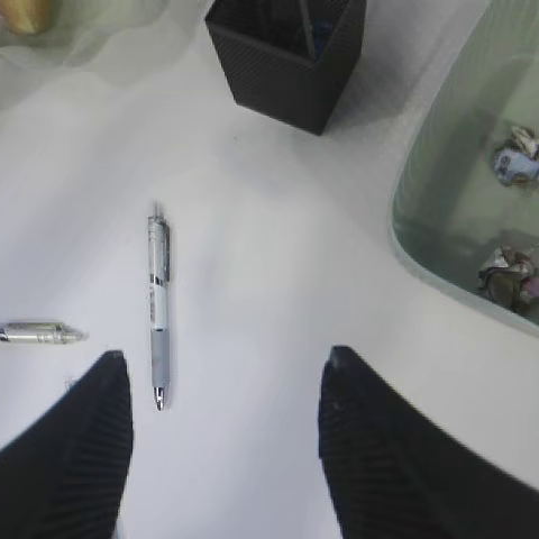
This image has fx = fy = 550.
Tell me the gap between the fingertips and the small scrap at (524,160). No need to be exact. Reply in plain English. The Euclidean distance from the gripper fingertips to the small scrap at (524,160) is 321 millimetres.
Is the grey pen at (158,230) sitting left or right of the fingertips? Reply in plain English. To reach the grey pen at (158,230), the hand has to go left.
What is the projected distance from the fingertips to the grey pen at (158,230) along the approach direction? No need to be exact. Reply in plain English. The gripper's remaining advance to be level with the grey pen at (158,230) is 276 millimetres.
